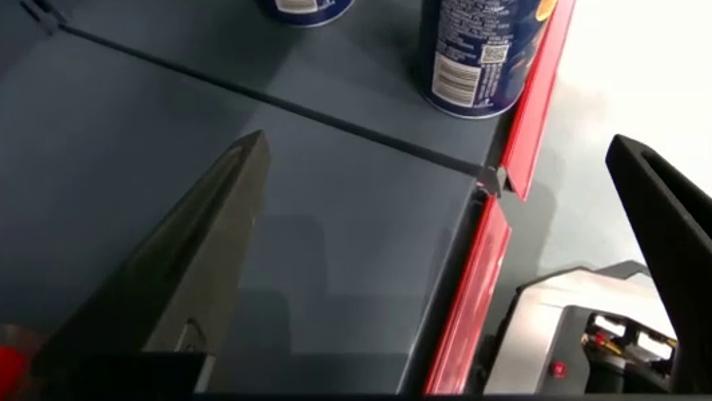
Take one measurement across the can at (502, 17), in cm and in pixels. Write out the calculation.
Physical span ≈ 5.9 cm
Endpoints: (423, 11), (547, 21)
Span in pixels = √((547 - 423)² + (21 - 11)²) = 124 px
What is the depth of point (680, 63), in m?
1.21
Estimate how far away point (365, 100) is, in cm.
26.6
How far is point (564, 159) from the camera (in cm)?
118.0
